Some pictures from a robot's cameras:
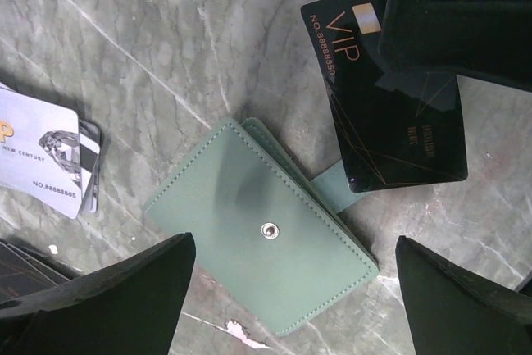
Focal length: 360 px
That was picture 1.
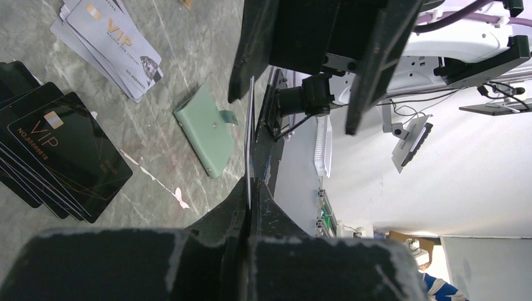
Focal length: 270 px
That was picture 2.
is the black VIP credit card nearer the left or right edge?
Left.
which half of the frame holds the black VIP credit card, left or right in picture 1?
Right.
